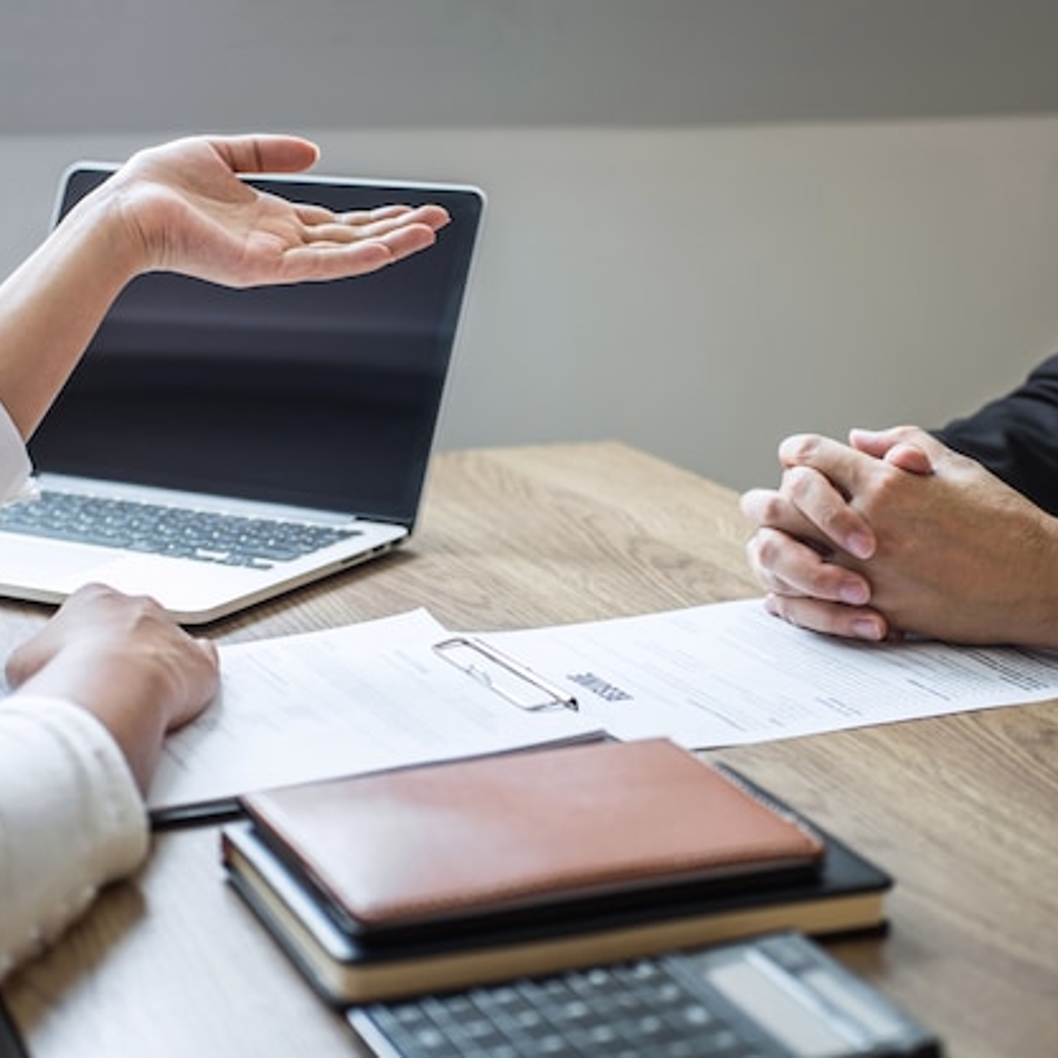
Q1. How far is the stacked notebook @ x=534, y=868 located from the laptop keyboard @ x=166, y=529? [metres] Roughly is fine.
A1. approx. 0.52 metres

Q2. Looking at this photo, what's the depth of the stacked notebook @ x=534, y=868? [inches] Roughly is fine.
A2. approx. 40 inches

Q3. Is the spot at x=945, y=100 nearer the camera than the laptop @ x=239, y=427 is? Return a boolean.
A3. false

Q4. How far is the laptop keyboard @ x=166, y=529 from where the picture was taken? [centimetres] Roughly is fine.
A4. approx. 149 centimetres

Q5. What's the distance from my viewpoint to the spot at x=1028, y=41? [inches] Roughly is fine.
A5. approx. 89 inches

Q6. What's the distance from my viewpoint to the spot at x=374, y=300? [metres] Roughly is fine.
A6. approx. 1.53 metres

